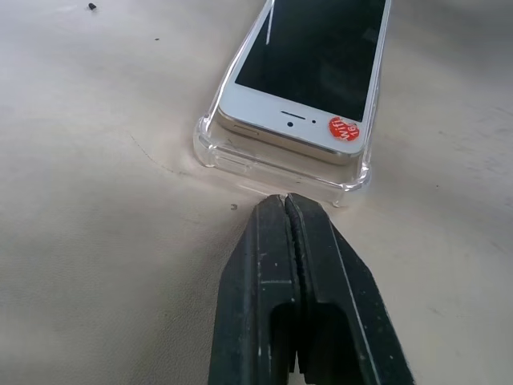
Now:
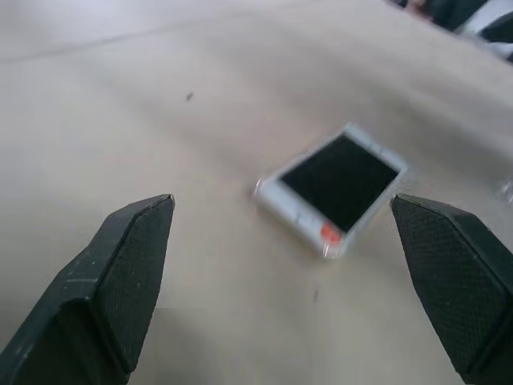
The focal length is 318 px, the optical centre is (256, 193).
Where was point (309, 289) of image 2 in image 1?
hidden
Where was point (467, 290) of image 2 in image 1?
on the gripper
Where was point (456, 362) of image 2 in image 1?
on the gripper
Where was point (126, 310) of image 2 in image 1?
on the gripper
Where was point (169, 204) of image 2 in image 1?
on the gripper
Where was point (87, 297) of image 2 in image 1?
on the gripper
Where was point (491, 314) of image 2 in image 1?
on the gripper
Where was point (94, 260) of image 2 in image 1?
on the gripper
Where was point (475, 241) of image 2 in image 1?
on the gripper
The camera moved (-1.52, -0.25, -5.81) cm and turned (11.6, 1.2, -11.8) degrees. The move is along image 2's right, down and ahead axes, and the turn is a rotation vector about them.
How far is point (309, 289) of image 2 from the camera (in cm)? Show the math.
In image 1: hidden, so can't triangulate
Depth by eye ≈ 14.7 cm
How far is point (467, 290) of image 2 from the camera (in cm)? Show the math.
In image 1: it moves with the camera, so can't triangulate
Depth by eye ≈ 6.6 cm
